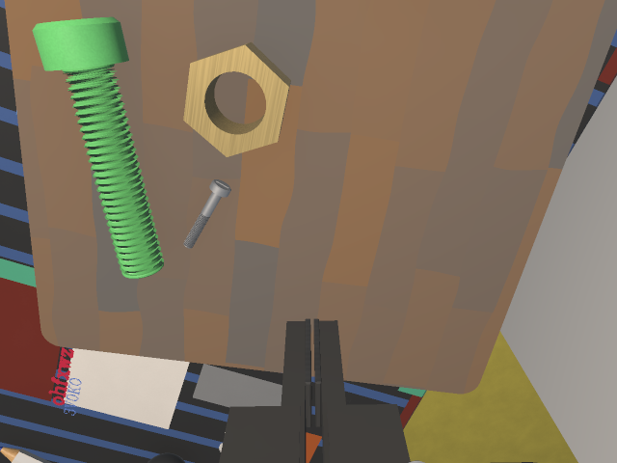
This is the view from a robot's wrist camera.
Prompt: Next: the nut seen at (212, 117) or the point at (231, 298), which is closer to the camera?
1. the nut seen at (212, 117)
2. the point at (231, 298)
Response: 1

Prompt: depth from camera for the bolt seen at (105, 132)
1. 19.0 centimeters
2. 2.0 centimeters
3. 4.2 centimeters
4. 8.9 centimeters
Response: 1

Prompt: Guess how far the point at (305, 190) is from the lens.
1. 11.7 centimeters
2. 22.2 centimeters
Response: 2

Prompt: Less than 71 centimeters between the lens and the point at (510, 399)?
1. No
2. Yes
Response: 1

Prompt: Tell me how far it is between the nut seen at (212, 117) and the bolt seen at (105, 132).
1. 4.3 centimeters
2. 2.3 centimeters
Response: 1

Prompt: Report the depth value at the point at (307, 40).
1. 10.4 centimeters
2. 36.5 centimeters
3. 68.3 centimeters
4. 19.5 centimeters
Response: 4

